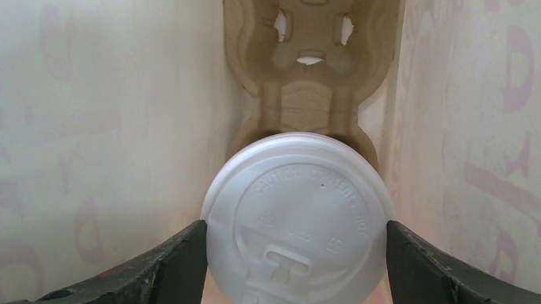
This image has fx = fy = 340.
Question: The gripper tips — how far from the round white lid? Use centimeters. Answer in a sentence.
Answer: Measured from the fingertips, the round white lid is 1.1 cm away.

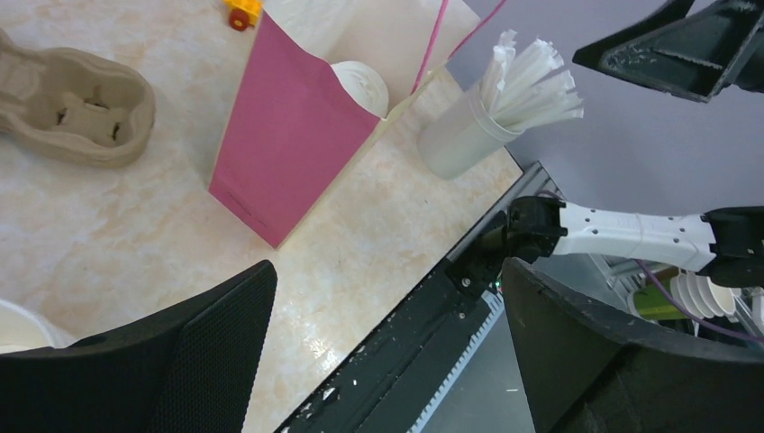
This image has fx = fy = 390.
Question: The gripper tips — how far from the bag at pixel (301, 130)? Use centimeters. Answer in a sentence.
Answer: Measured from the fingertips, the bag is 19.3 cm away.

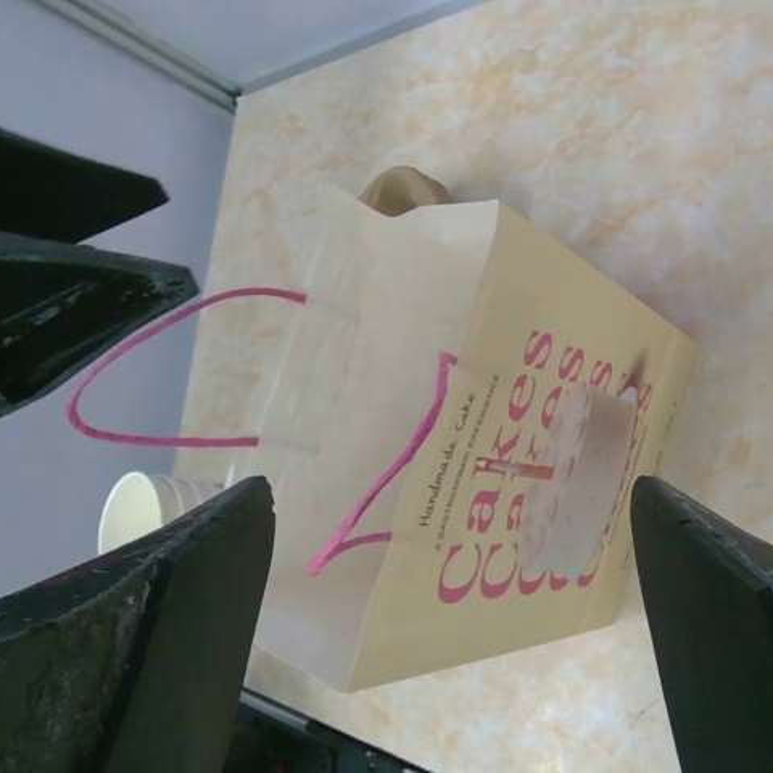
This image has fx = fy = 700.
Question: The gripper tips — how far from the cream paper bag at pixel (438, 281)? Use centimeters. Answer in a sentence.
Answer: Measured from the fingertips, the cream paper bag is 15.4 cm away.

